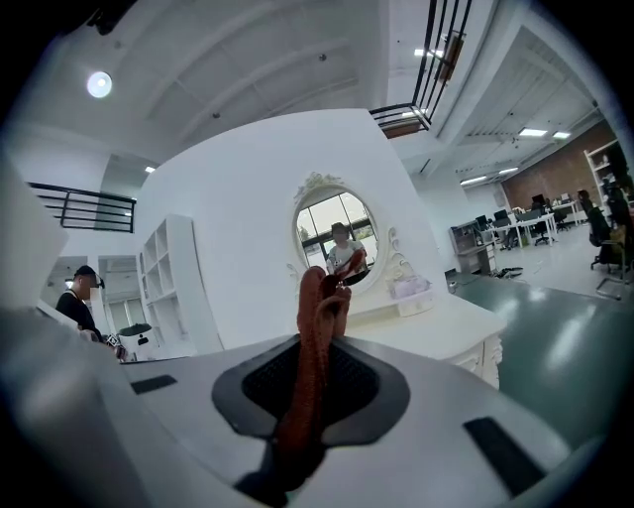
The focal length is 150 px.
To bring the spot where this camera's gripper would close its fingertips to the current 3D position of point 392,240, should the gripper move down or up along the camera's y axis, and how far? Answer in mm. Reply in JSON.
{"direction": "up", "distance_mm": 139}

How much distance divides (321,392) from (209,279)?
1321 mm

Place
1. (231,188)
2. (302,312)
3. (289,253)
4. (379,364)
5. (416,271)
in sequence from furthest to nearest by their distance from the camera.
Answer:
1. (231,188)
2. (289,253)
3. (416,271)
4. (302,312)
5. (379,364)

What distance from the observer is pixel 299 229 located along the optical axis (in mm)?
866

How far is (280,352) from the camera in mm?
79

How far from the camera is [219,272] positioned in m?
1.03

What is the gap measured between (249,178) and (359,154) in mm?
766

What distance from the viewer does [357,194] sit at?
73.7 cm

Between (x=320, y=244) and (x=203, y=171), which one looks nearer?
(x=320, y=244)

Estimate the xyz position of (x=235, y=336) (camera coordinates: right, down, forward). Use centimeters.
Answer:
(-63.3, 61.4, 100.2)

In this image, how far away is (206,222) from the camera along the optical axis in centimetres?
107.6

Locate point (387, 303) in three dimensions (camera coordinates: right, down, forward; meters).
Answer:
(0.316, 0.201, 0.613)

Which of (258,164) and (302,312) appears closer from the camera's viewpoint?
(302,312)

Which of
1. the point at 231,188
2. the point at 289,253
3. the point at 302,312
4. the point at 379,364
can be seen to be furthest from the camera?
the point at 231,188

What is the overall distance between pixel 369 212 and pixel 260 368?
0.81 metres

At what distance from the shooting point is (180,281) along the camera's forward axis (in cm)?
91.0

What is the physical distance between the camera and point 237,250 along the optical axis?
0.97 meters

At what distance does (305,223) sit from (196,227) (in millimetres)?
1043

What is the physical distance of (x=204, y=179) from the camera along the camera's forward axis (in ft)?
3.65

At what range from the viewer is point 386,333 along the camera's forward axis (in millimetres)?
525

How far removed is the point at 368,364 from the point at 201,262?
4.730ft

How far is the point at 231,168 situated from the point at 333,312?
1.39 metres

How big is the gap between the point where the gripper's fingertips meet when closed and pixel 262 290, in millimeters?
883

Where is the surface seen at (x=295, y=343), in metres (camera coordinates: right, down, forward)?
(-0.014, 0.059, 0.094)

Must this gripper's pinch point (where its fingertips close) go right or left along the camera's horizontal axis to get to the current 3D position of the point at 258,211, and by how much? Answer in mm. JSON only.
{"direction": "left", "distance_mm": 378}

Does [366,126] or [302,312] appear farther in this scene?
[366,126]

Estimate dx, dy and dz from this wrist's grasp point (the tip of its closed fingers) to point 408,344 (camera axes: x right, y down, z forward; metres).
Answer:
(0.309, 0.232, 0.299)
